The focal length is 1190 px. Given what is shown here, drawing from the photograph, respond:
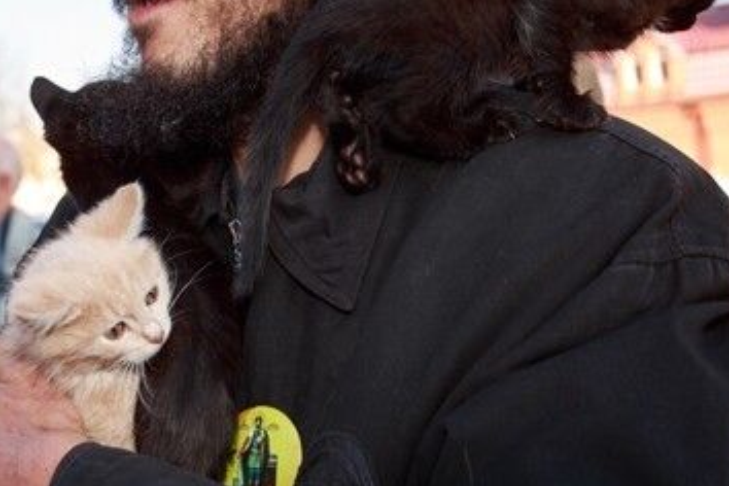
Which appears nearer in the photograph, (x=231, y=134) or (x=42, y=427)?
(x=42, y=427)

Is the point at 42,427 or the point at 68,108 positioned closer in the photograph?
the point at 42,427

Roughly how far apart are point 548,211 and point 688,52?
1317 inches

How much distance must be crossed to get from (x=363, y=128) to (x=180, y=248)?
447mm

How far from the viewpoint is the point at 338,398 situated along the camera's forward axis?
1515 mm

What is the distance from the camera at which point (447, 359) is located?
4.79 feet

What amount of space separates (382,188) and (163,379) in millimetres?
446

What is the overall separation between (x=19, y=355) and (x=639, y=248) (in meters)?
0.97

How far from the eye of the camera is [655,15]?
2.63m

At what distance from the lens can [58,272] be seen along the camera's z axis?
6.23 ft

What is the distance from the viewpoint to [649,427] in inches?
52.3

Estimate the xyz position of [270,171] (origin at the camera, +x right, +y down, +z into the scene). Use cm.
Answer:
(-13, -10, 168)

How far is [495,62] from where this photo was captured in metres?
2.08

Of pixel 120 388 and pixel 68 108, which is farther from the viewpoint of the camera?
pixel 68 108

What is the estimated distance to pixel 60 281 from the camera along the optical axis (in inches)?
73.8

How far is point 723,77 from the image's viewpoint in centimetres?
3236

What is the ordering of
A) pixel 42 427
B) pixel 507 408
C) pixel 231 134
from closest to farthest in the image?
pixel 507 408, pixel 42 427, pixel 231 134

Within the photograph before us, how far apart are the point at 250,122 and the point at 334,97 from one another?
27 cm

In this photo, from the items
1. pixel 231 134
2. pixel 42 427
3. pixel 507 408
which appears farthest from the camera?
pixel 231 134

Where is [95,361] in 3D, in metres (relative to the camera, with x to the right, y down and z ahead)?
(-0.41, 0.18, 1.83)

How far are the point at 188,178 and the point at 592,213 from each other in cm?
88

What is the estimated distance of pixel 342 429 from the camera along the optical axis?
4.91ft

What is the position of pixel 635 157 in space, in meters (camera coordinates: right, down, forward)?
(0.35, -0.11, 1.57)
